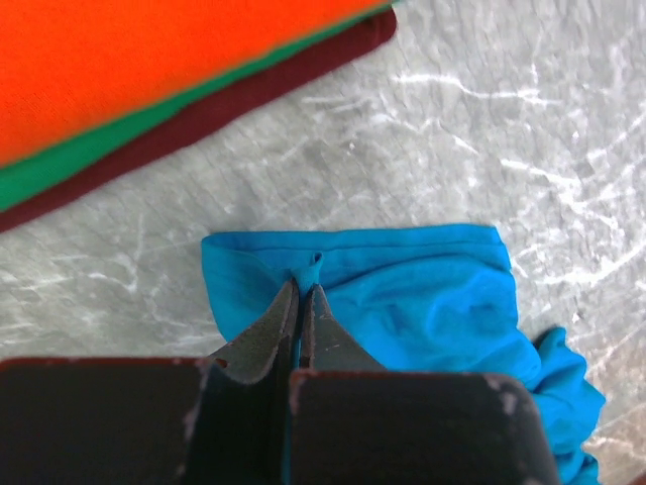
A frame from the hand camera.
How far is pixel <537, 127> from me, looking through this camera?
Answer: Looks like 27 centimetres.
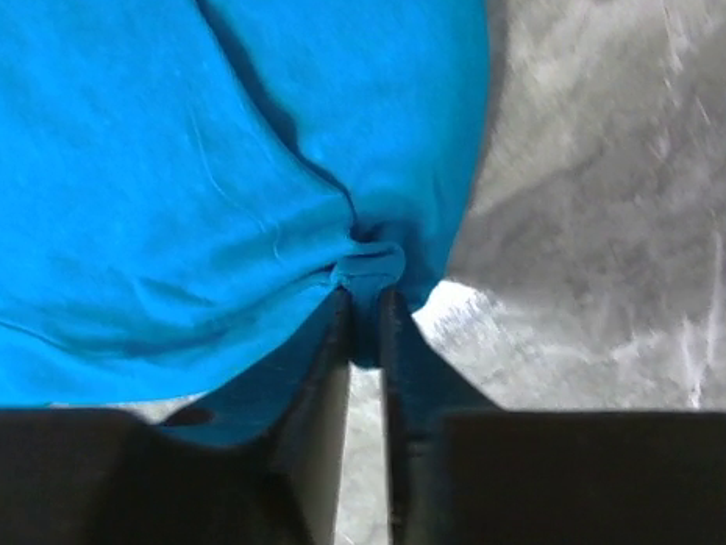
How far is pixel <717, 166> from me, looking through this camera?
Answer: Looks like 12 centimetres.
